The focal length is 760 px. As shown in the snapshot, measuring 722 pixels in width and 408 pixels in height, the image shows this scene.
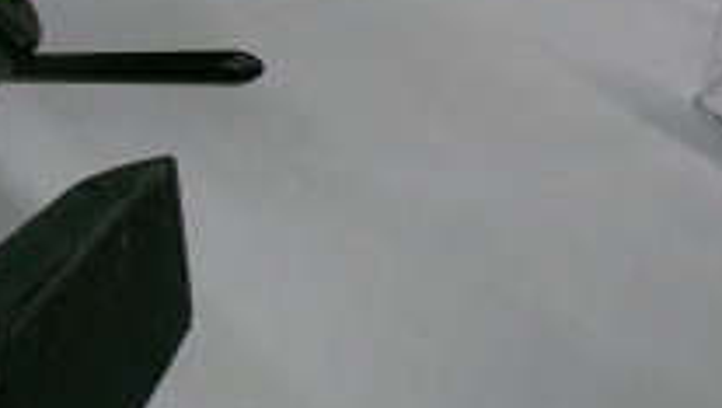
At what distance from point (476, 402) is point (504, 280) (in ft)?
0.130

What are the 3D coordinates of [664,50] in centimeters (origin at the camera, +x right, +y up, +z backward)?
(12.0, 6.1, -28.5)

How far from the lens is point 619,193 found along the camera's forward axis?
24.7 centimetres

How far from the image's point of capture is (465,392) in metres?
0.213

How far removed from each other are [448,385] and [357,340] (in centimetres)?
3.0

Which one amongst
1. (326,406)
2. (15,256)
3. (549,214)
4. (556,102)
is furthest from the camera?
(556,102)

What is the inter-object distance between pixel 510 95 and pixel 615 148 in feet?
0.146

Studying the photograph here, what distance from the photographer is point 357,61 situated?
0.299 metres

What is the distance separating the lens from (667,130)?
26.1 centimetres

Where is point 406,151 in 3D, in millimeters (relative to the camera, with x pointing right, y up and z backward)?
(17, 19, -268)

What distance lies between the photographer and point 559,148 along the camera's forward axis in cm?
26.1

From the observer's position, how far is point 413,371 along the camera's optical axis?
21.8cm

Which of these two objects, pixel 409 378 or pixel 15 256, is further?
pixel 409 378

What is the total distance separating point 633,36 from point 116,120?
0.203 meters

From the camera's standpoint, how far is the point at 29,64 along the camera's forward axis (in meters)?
0.191

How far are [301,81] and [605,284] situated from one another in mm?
138

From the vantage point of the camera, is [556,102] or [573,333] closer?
[573,333]

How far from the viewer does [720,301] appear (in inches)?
8.64

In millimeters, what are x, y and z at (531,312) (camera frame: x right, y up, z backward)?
(52, -32, -225)

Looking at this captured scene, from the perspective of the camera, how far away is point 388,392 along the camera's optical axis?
0.707ft

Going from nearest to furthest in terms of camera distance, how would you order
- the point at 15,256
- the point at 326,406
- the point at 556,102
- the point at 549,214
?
the point at 15,256
the point at 326,406
the point at 549,214
the point at 556,102

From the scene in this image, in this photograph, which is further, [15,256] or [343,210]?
[343,210]

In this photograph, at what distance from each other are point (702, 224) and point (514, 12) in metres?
0.122
